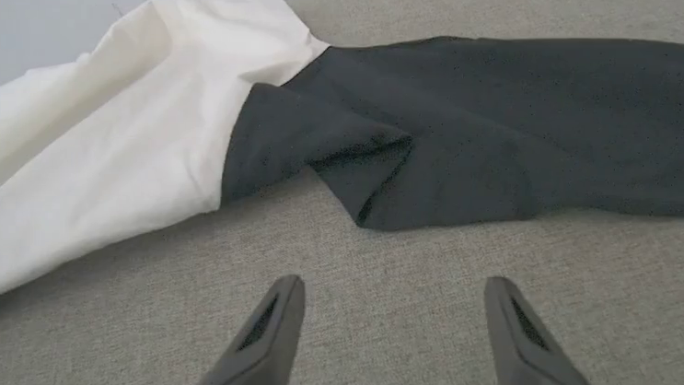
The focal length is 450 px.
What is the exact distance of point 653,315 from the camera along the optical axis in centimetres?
14.3

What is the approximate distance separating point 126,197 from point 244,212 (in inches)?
2.17

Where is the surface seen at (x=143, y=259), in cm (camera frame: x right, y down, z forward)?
(-9.1, 3.1, 21.8)

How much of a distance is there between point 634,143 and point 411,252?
10.8 centimetres

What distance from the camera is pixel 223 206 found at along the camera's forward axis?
22.0 centimetres

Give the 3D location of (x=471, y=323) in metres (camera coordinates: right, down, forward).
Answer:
(0.047, 0.048, 0.159)

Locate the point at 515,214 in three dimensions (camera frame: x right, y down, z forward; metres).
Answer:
(0.071, 0.009, 0.180)

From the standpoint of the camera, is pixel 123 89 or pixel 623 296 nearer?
pixel 623 296

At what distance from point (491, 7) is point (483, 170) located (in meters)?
0.159

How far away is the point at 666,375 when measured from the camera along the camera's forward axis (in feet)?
0.433

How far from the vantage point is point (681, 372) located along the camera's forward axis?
13.1 centimetres

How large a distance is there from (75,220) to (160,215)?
0.143 ft

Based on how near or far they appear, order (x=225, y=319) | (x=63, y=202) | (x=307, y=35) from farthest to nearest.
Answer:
(x=307, y=35), (x=63, y=202), (x=225, y=319)

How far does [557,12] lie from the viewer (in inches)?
10.88

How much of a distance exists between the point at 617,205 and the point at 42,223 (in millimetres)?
258

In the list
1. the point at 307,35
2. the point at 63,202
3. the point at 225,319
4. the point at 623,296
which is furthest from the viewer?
the point at 307,35

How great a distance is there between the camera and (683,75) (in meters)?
0.198

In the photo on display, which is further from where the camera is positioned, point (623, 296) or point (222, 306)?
point (222, 306)

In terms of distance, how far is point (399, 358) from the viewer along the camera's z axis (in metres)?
0.159

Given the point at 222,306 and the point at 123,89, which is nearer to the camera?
the point at 222,306

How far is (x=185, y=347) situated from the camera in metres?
0.185

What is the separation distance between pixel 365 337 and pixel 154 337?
9.0 centimetres

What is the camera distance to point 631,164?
0.582 feet
